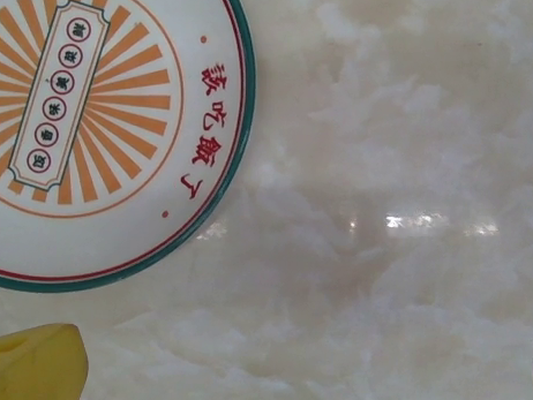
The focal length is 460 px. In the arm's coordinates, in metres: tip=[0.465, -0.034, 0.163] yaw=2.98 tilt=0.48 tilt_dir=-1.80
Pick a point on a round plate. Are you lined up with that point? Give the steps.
Round plate: at (100, 82)
Going straight down, the gripper lands at: (301, 256)
Offset right in the image: about -0.105 m
Offset up in the image: about 0.091 m
Image right, in the arm's axes = (cos(yaw), sin(yaw)) = (cos(2.98), sin(2.98)) = (-0.987, 0.161)
Image up, in the arm's axes = (-sin(yaw), cos(yaw)) = (-0.161, -0.987)
Move = offset right * image right + offset up * image up = -0.105 * (-0.987, 0.161) + 0.091 * (-0.161, -0.987) = (0.089, -0.107) m
Target = tip + move = (0.465, -0.034) + (0.089, -0.107) = (0.554, -0.141) m
Distance to move = sqrt(0.089^2 + (-0.107)^2) = 0.139 m
Lined up (within 0.02 m)? 0.139 >= 0.02, so no
